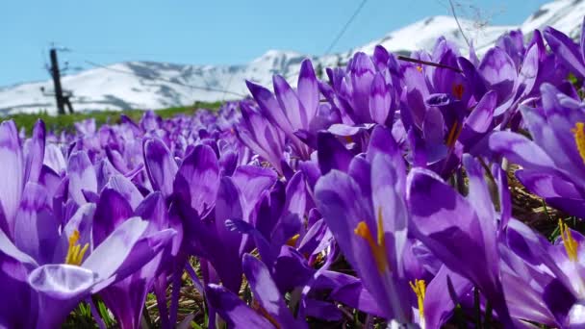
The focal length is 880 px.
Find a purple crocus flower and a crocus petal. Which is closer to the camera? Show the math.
Purple crocus flower: pixel (368, 220), depth ≈ 27.4 cm
Crocus petal: pixel (36, 224), depth ≈ 31.0 cm
Comparison: 27.4 < 31.0
Closer: purple crocus flower
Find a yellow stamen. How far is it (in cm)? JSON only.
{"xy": [373, 243], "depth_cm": 27.2}
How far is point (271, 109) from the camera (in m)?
0.464
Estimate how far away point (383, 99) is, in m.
0.427
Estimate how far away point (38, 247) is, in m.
0.307
